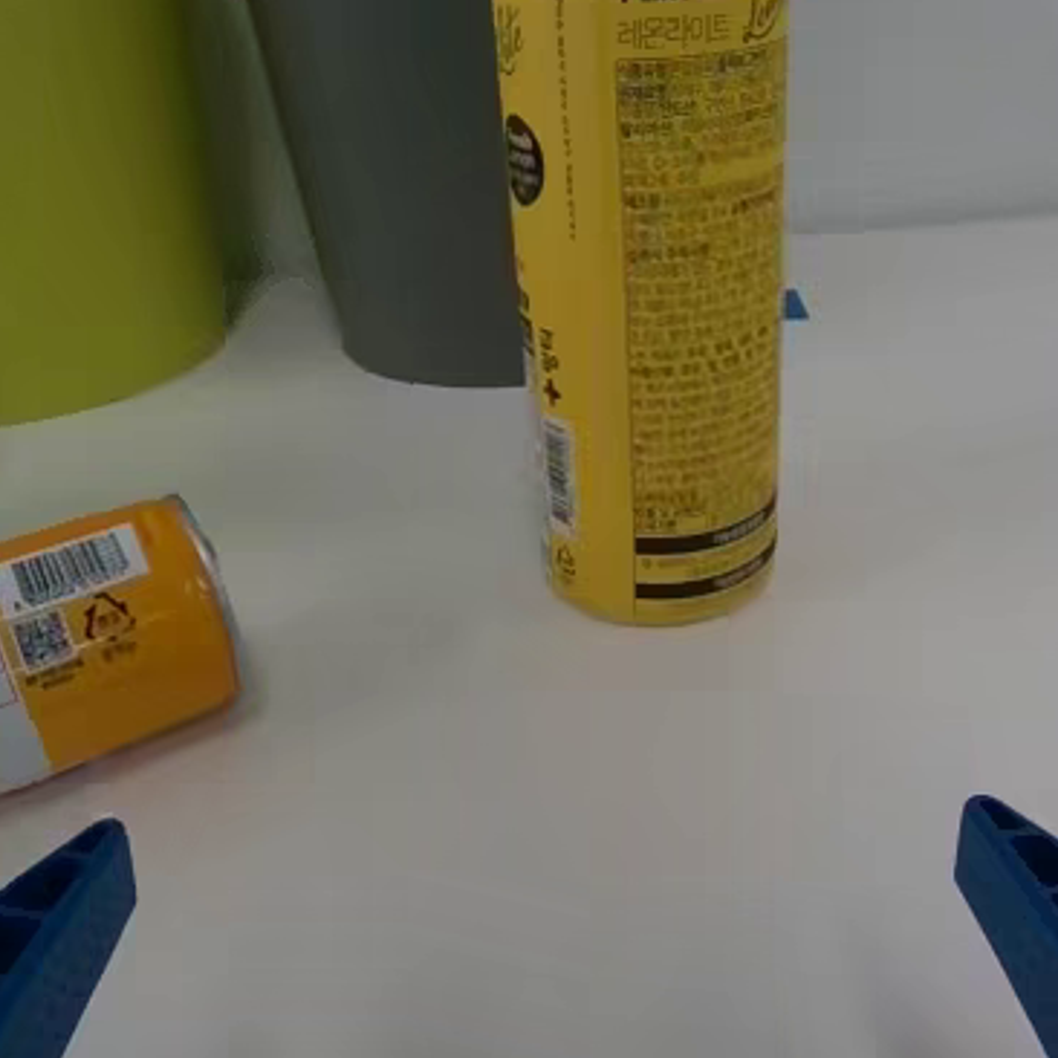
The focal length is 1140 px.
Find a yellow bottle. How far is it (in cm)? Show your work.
Location: (640, 195)
Edge pixels: (504, 135), (784, 135)
Apparent size = 784 - 504 = 280 px
True size: about 6.0 cm
Depth = focal length * true size / apparent size = 1140 * 6.0 / 280 = 24.4 cm
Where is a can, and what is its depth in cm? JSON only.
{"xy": [33, 663], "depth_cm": 23.1}
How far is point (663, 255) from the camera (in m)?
0.24
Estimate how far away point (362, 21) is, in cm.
36.4
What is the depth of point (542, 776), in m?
0.25
